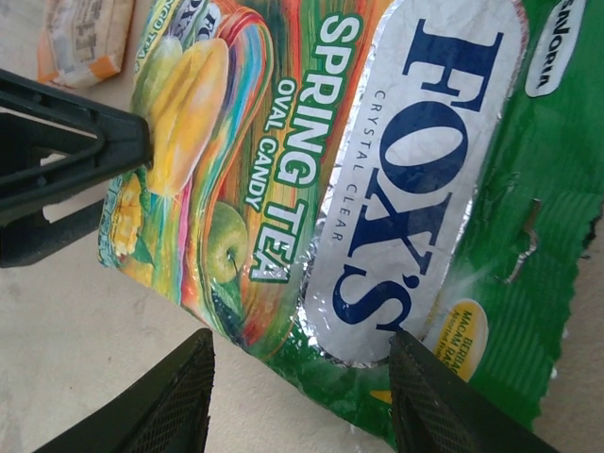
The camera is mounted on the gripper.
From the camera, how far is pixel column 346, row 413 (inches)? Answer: 3.9
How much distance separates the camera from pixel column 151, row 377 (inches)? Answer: 3.0
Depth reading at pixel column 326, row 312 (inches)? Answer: 3.7
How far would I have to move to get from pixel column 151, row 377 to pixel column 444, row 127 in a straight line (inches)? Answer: 3.3
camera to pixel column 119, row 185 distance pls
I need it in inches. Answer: 5.4
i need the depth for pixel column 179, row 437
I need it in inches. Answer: 3.1
